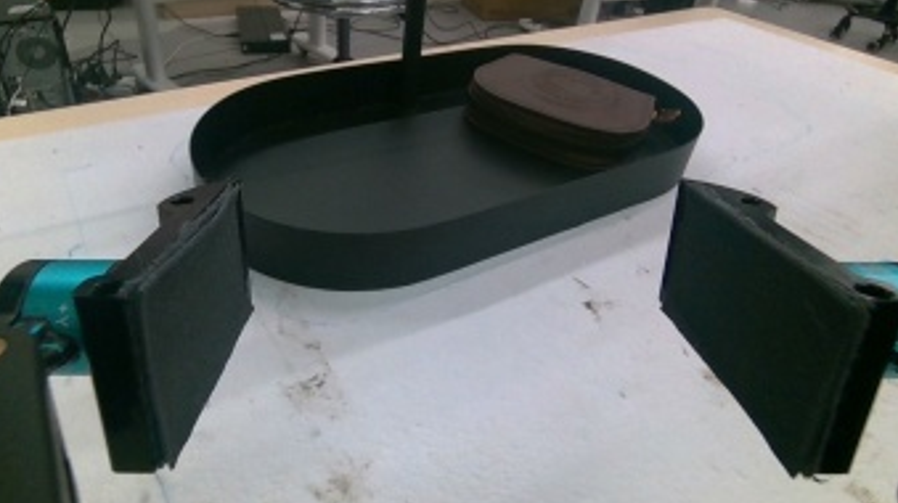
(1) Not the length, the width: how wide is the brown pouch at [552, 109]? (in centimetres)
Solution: approximately 10.2 cm
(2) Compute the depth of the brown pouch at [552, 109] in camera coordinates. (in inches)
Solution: approximately 12.8 in
